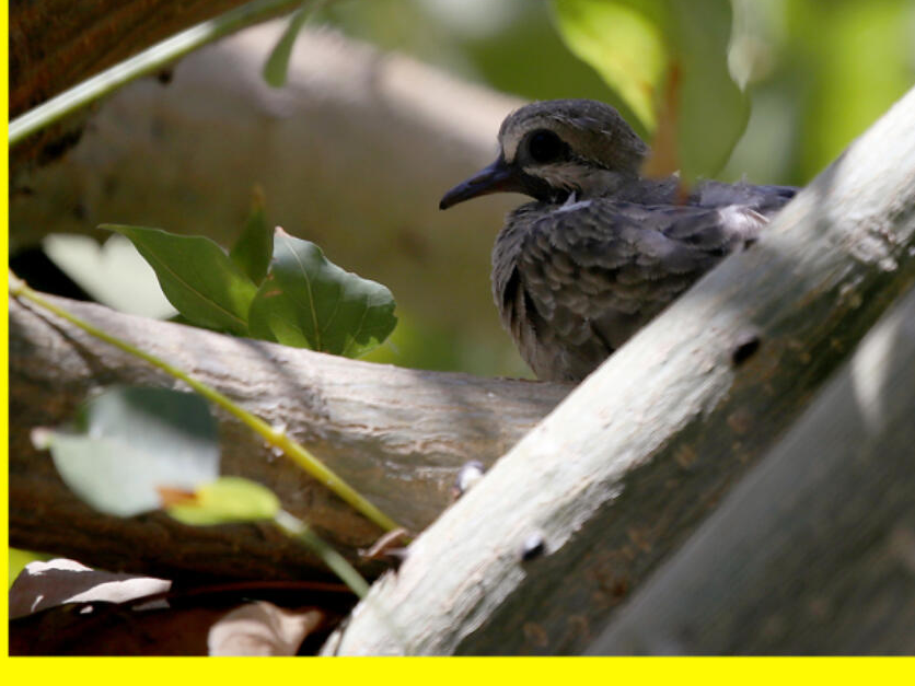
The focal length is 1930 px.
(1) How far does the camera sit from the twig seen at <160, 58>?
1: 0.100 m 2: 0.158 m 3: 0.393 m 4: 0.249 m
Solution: 3: 0.393 m
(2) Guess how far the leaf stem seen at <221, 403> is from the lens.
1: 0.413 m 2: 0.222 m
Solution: 1: 0.413 m
